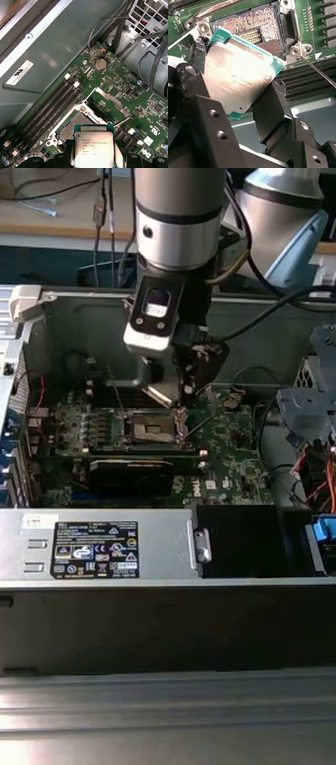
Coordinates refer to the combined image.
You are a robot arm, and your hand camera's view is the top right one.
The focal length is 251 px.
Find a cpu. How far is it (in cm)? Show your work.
Position in the image: (237, 74)
Edge pixels: (206, 43), (261, 92)
Span in the image = sqrt((261 - 206)^2 + (92 - 43)^2) = 74 px
True span: about 4.5 cm
Distance from the camera = focal length * true span / span in the image = 251 * 4.5 / 74 = 15.3 cm
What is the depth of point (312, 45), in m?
0.227
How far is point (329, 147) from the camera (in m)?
0.111
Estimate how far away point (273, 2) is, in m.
0.204
